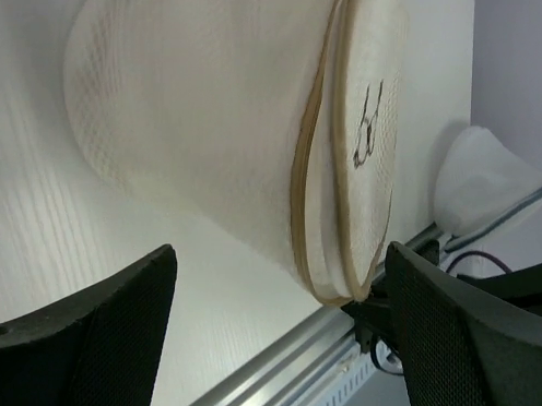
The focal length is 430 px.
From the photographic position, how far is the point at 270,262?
1.184ft

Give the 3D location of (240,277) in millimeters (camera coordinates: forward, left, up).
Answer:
(342, 24, -59)

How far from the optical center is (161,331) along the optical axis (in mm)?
131

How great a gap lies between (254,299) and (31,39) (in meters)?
0.240

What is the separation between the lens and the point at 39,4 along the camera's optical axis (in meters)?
0.211

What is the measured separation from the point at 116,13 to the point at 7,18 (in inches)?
2.19

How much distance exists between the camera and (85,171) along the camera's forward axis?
0.790 ft

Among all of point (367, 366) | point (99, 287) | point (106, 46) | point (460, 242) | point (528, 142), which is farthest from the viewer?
point (528, 142)

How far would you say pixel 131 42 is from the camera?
24.6 cm

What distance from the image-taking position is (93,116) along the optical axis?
239 mm

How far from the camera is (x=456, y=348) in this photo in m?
0.087

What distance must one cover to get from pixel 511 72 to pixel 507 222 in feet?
0.854

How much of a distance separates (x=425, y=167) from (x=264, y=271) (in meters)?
0.298

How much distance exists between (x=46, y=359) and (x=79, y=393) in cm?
1.5

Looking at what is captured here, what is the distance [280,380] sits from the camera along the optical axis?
40.0 centimetres

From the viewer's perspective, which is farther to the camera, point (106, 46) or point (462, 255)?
point (462, 255)

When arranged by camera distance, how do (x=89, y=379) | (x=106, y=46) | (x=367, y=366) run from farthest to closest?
(x=367, y=366) > (x=106, y=46) > (x=89, y=379)

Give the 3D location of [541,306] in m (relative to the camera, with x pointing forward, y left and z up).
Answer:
(0.192, -0.124, -0.047)

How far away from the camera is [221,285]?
328 millimetres

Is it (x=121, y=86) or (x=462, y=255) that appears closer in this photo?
(x=121, y=86)

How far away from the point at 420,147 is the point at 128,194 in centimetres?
38.9

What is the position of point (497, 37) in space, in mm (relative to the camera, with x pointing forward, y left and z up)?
(633, -344, 251)

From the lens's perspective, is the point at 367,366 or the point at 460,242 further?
the point at 460,242
